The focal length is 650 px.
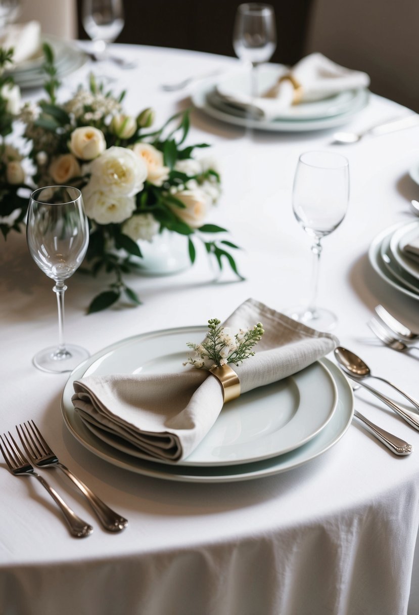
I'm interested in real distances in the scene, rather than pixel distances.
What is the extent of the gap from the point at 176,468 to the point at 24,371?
319 mm

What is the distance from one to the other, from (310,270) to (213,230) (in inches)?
7.7

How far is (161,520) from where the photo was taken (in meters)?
0.66

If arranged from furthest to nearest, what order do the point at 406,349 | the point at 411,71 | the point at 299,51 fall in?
the point at 299,51
the point at 411,71
the point at 406,349

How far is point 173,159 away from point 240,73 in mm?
966

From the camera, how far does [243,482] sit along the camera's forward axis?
71 centimetres

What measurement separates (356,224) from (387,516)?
2.46 ft

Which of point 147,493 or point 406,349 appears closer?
point 147,493

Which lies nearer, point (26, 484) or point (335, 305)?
point (26, 484)

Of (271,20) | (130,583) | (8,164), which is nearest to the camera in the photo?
(130,583)

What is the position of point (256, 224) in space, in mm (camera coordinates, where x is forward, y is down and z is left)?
(1346, -172, -97)

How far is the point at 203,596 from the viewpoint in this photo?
0.67m

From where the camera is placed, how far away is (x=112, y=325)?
1.02 meters

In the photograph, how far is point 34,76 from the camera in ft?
6.21

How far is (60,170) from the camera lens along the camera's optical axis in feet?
3.65

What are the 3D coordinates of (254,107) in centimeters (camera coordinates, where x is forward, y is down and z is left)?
(167, -51, -12)

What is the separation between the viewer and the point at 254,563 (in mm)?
665

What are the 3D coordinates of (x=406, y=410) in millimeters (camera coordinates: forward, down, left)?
(829, 132, -250)

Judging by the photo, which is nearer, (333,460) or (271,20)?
(333,460)

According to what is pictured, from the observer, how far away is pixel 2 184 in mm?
1182

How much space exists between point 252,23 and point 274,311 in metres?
1.13

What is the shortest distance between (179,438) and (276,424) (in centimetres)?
15

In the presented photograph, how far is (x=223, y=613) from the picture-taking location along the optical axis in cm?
69
